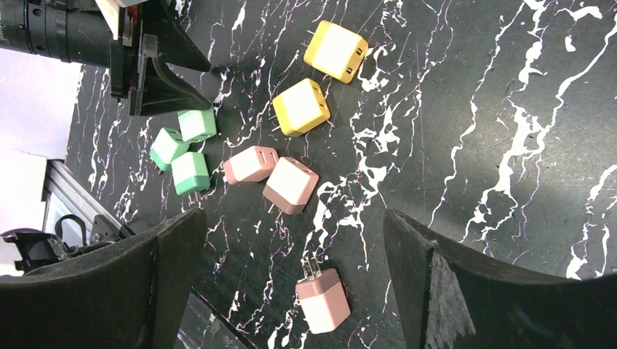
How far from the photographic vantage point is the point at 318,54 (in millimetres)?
284

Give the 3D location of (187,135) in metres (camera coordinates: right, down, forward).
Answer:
(-0.150, -0.052, 0.388)

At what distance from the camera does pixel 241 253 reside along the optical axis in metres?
0.374

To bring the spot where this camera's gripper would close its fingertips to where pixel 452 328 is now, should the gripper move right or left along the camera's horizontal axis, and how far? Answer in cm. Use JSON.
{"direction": "right", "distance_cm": 4.4}

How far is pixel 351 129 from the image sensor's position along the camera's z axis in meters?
0.298

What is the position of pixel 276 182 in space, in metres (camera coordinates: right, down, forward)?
(-0.032, 0.004, 0.312)

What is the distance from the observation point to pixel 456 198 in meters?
0.250

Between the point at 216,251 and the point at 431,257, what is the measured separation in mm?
349

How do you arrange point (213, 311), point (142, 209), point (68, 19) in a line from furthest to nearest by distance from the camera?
point (142, 209) > point (213, 311) > point (68, 19)

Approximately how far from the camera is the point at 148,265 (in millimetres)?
96

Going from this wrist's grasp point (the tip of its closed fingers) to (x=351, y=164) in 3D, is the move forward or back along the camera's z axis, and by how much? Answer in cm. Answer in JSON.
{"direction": "forward", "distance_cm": 14.9}

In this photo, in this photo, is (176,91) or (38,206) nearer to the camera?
(176,91)

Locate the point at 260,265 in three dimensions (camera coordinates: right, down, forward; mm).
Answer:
(-56, 99, 359)

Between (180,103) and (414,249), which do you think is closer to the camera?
(414,249)

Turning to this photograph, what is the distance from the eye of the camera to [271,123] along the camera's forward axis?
13.71 inches

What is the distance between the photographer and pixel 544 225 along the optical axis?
0.220 metres

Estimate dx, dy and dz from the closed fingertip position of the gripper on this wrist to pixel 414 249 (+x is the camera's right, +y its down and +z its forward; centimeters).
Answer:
(4.3, 0.6, -4.4)

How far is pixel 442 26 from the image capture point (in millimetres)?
255

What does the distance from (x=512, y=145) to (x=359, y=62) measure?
144 millimetres

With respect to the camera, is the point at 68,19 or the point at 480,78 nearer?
the point at 480,78

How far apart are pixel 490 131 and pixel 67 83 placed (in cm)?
73.8

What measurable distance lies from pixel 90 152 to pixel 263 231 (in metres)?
0.426

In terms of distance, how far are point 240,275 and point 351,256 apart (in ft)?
0.490

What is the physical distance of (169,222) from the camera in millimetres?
120

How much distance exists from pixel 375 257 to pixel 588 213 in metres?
0.157

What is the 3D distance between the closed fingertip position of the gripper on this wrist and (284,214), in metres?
0.194

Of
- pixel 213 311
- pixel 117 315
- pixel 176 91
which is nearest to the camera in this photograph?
pixel 117 315
